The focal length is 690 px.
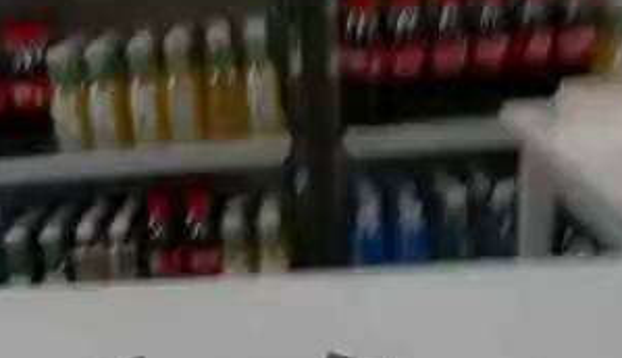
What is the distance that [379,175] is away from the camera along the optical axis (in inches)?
57.34

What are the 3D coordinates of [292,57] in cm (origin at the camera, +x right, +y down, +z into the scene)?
(-3.4, -19.2, 112.5)

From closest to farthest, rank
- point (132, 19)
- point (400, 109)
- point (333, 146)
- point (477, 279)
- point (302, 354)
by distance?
point (302, 354), point (477, 279), point (333, 146), point (400, 109), point (132, 19)

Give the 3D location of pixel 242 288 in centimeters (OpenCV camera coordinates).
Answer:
(-5.1, 8.0, 49.6)

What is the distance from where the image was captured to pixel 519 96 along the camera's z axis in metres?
1.284

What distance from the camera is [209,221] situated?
1290 millimetres

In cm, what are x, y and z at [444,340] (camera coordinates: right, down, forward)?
(7.8, 9.7, 41.8)

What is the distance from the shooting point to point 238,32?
49.73 inches

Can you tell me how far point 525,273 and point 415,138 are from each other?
2.419 ft

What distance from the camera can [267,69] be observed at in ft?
4.042

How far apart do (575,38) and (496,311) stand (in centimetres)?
91.5

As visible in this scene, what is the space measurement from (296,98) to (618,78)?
0.559m

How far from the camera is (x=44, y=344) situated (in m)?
0.426

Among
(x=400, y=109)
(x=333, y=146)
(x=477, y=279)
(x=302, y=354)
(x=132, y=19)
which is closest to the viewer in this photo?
(x=302, y=354)

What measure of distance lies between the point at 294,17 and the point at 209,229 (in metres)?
0.423

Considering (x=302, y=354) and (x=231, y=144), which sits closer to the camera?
(x=302, y=354)

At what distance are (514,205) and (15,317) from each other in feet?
3.283

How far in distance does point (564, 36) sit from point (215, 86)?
0.601 meters

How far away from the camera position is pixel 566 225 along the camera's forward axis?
1307 millimetres

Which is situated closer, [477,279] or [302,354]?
[302,354]

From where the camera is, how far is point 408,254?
128.3 centimetres

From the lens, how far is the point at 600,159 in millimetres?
782

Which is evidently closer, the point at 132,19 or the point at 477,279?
the point at 477,279
